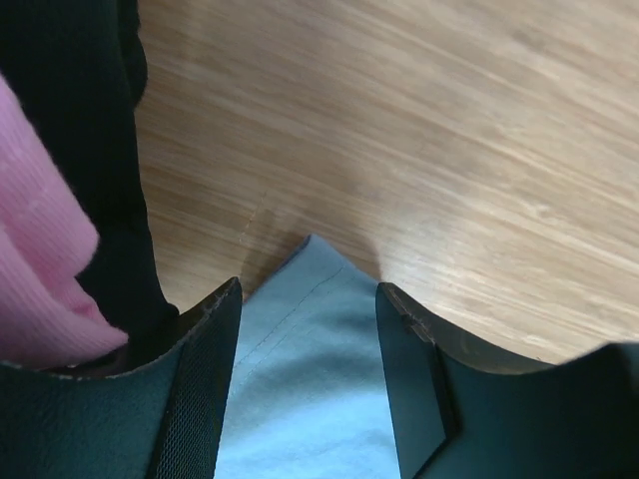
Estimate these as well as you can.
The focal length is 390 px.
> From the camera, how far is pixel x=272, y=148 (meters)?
about 0.139 meters
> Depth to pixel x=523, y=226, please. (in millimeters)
about 153 millimeters
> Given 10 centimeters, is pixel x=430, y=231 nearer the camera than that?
no
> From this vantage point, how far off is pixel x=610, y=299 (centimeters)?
about 16.6 centimeters
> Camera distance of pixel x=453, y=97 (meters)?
about 0.136 meters
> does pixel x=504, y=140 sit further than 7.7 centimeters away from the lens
yes
